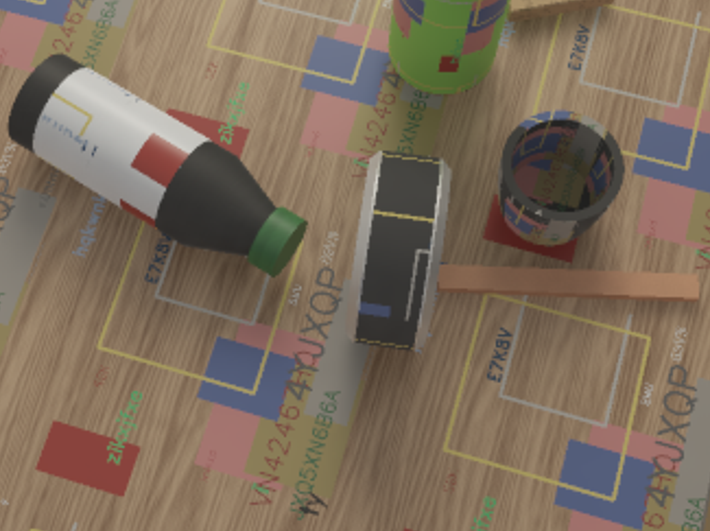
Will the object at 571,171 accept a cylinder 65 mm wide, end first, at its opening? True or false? false
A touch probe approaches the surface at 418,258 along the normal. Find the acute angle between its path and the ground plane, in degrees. 66°
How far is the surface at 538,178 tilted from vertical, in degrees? 90°
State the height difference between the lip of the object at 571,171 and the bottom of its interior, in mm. 36 mm
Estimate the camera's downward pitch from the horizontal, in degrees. 70°
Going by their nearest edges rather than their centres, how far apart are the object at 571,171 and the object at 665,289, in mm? 12 mm
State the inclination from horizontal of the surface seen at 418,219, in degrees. 2°
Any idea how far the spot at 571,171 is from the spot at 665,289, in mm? 70 mm
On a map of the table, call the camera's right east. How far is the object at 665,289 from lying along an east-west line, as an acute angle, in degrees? 2°
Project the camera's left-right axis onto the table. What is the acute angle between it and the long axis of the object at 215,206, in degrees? 32°
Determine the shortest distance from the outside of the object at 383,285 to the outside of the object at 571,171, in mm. 24 mm
